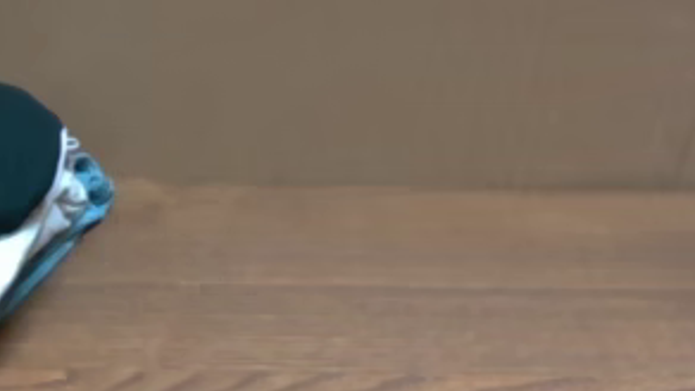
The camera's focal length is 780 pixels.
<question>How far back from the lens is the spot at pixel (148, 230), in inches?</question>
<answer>20.9 inches</answer>
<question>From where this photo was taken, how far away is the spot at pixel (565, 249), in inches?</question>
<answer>22.1 inches</answer>
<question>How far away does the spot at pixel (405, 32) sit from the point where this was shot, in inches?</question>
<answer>22.9 inches</answer>
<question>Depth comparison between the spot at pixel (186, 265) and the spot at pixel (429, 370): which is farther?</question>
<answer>The spot at pixel (186, 265)</answer>
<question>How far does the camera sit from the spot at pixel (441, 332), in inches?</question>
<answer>17.7 inches</answer>
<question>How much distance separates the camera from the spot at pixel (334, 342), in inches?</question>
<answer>16.9 inches</answer>
